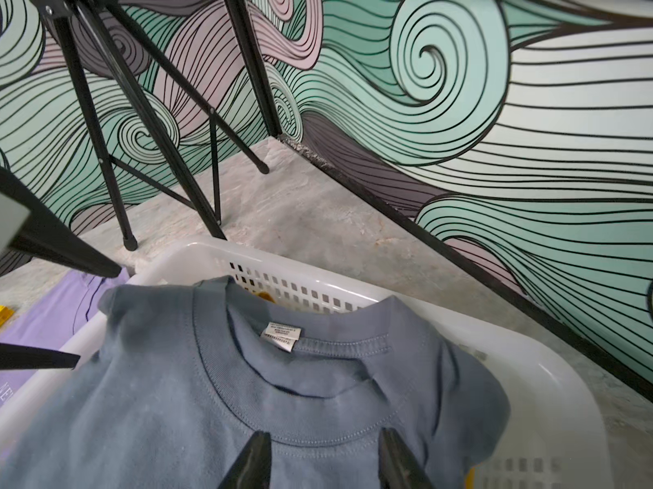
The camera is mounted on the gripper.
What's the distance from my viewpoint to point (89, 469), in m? 0.157
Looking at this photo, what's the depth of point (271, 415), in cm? 18.1
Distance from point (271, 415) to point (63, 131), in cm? 58.1
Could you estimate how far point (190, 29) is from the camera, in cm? 47.6
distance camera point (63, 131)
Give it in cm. 46.0
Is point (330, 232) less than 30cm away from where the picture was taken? Nope.
